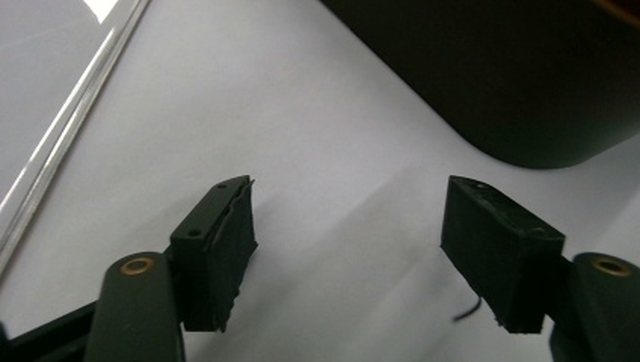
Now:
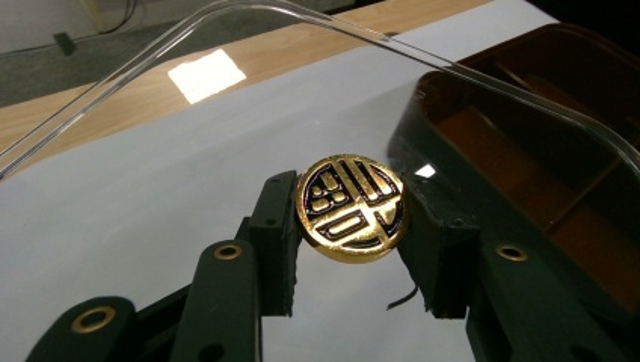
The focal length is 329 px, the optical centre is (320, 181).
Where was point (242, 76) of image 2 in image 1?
out of view
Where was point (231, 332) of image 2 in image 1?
on the gripper
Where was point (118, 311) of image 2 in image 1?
on the gripper
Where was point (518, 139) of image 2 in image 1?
out of view
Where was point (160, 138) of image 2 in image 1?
out of view
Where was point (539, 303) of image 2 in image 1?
on the gripper
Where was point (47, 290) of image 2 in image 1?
out of view
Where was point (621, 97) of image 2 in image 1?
out of view
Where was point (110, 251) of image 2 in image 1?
out of view
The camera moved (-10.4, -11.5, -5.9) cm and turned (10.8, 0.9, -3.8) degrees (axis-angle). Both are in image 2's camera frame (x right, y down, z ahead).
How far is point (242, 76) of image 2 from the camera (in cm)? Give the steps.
Match in image 1: out of view, so can't triangulate
Estimated depth ≈ 30.9 cm
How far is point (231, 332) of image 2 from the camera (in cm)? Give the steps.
Match in image 1: it moves with the camera, so can't triangulate
Estimated depth ≈ 5.0 cm
